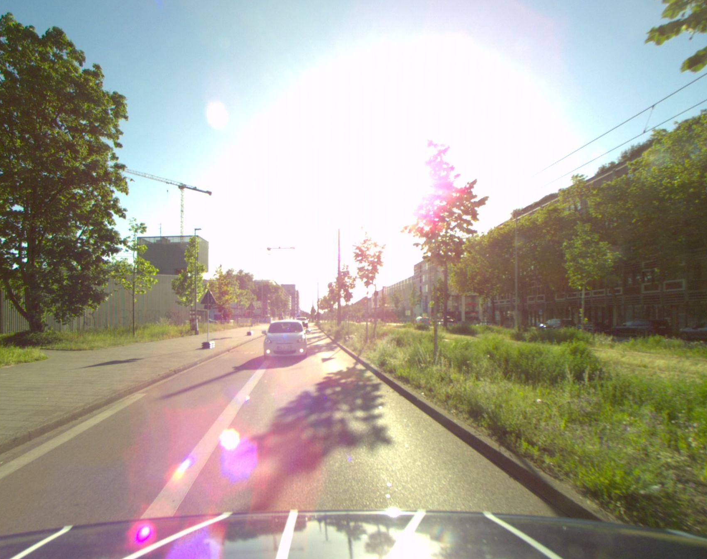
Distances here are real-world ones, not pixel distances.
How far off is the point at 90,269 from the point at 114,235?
88.4 inches

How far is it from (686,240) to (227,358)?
40.5 meters

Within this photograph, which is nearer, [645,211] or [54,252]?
[54,252]

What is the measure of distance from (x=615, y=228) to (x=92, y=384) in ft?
158

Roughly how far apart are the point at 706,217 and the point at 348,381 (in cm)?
3569

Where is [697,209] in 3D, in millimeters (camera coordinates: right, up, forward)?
(25855, 5060, 34602)

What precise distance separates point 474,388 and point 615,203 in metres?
40.3

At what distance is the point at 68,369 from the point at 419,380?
33.4 feet

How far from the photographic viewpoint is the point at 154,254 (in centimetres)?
5235

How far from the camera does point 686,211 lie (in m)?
33.8

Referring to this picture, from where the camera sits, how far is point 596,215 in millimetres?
40408

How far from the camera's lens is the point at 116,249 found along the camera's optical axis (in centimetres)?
2016

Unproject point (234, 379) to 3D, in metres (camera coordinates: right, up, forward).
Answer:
(-3.33, -2.75, 9.79)

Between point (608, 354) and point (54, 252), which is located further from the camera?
point (54, 252)

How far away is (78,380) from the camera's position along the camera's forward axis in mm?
8384

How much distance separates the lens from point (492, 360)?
980 cm

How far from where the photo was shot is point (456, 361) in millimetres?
9437

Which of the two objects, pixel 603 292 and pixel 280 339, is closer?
pixel 280 339

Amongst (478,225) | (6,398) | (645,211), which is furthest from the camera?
(645,211)

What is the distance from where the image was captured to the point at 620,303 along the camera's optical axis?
147 feet

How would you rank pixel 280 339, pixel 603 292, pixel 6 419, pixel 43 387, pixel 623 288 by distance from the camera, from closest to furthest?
pixel 6 419, pixel 43 387, pixel 280 339, pixel 623 288, pixel 603 292

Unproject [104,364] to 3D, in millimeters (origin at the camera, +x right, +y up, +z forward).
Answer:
(-8346, -2815, 11227)

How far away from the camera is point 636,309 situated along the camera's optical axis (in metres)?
51.2
